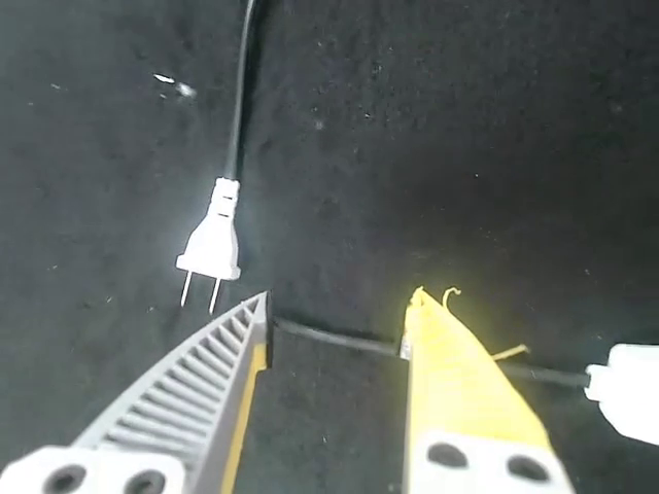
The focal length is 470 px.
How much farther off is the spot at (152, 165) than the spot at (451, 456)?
Approximately 11.8 centimetres.

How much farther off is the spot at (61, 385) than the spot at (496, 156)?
Approximately 4.9 centimetres.

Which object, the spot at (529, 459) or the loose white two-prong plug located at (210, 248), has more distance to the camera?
The loose white two-prong plug located at (210, 248), it's more distant.

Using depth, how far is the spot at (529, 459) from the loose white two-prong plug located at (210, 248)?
Estimated: 13.6 centimetres.

